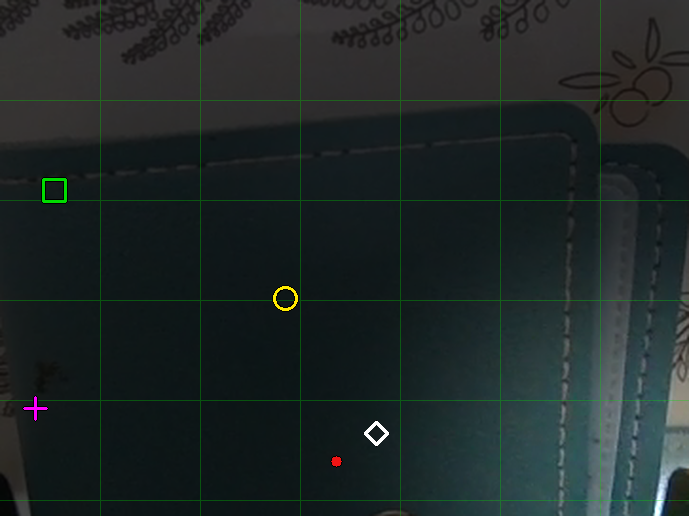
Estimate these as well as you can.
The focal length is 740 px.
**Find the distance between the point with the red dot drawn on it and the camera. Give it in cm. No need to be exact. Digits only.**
9

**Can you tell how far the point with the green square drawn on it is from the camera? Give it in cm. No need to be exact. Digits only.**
8

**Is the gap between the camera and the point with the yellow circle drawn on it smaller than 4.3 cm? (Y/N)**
N

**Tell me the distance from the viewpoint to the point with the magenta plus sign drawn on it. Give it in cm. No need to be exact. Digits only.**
8

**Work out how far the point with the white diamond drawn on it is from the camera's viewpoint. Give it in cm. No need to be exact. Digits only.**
9

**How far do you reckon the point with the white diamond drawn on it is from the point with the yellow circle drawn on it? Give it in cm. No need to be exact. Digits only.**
2

